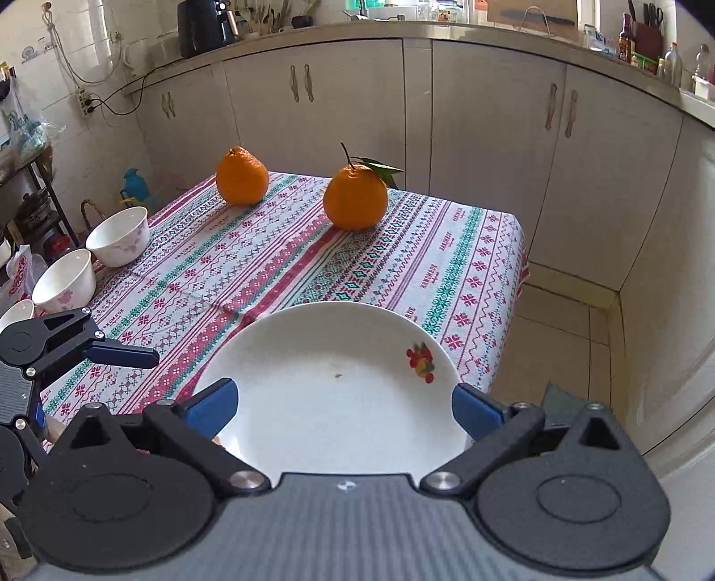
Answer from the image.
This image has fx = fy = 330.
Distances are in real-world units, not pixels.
Operator: Distance from point (x=206, y=98) to point (x=352, y=296)? Roughly is fine.
Robot: about 140 centimeters
Operator: quick q: point (x=225, y=150) under 90 centimeters from the cam?
Robot: no
Operator: what's the real distance point (x=87, y=334) to point (x=225, y=150)
Roughly is fine.
Robot: about 144 centimeters
